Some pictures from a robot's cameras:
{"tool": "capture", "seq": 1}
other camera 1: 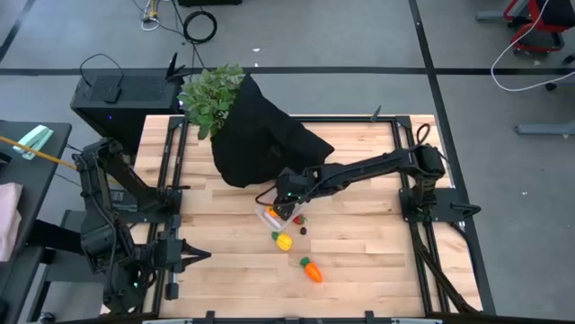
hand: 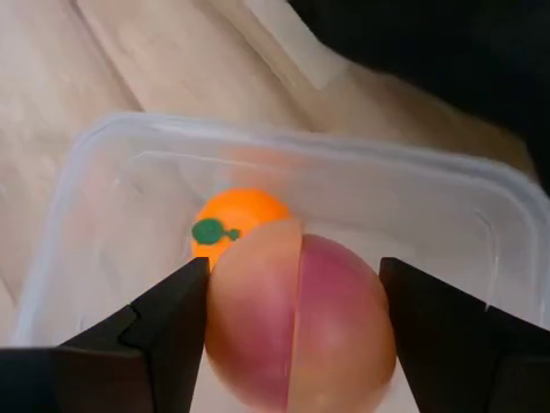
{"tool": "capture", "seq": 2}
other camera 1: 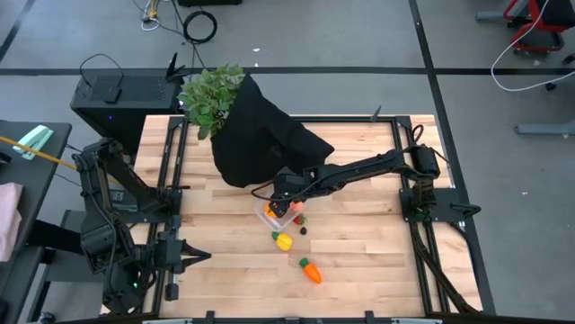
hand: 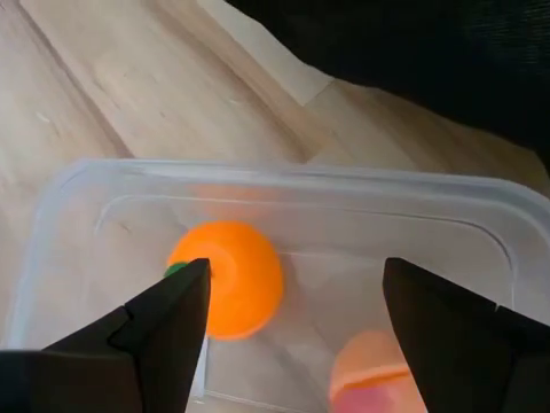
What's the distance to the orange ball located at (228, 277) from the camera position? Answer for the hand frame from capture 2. It's 156 mm away.
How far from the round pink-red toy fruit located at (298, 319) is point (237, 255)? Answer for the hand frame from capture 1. I get 22 mm.
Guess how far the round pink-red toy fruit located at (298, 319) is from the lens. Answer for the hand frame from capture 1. Roughly 82 mm.
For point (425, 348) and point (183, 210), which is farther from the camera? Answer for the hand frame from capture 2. Point (183, 210) is farther.
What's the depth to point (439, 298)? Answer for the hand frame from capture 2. 80 mm or so.
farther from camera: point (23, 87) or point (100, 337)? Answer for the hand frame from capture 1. Point (23, 87) lies farther out.
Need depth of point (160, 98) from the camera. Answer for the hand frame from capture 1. 243 mm or so.
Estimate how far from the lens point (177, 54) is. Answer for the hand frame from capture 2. I'd estimate 238 mm.
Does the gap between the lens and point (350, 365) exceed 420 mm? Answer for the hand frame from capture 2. No.
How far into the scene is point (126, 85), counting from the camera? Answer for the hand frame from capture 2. That's 241 mm.
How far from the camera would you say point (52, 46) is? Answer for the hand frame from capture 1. Maybe 265 mm.
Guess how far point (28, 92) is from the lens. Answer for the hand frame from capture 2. 258 mm.
